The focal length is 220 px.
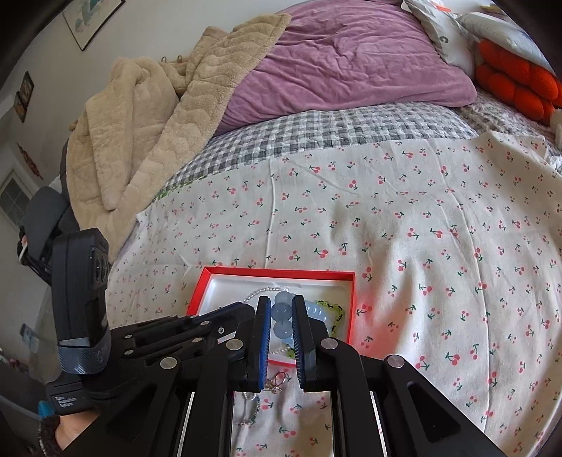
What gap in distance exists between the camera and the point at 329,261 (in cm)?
26.5

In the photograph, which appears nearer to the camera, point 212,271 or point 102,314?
point 102,314

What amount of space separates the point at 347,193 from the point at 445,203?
0.152 meters

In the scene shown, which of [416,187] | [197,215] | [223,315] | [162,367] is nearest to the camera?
[162,367]

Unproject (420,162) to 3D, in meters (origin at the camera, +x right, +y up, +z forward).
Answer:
(0.221, 0.134, 0.274)

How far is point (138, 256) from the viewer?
451mm

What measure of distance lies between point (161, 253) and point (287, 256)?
0.258 m

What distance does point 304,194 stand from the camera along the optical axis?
0.341 meters

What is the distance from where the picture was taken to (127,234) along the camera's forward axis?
514mm

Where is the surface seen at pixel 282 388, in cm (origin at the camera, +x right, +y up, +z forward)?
(0.0, -15.2, 19.7)

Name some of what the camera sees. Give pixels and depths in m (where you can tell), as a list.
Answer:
- ring-like charm [275, 381]
- beige blanket [147, 116]: 0.590 m
- purple pillow [351, 59]

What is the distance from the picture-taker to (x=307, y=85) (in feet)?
1.457

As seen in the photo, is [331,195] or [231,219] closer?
[331,195]

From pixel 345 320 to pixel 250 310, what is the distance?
0.086 m

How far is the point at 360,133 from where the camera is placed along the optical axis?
1.120ft

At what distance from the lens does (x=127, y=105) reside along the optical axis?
0.484 m

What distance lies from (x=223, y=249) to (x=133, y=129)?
648 mm

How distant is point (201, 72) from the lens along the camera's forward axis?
475 millimetres
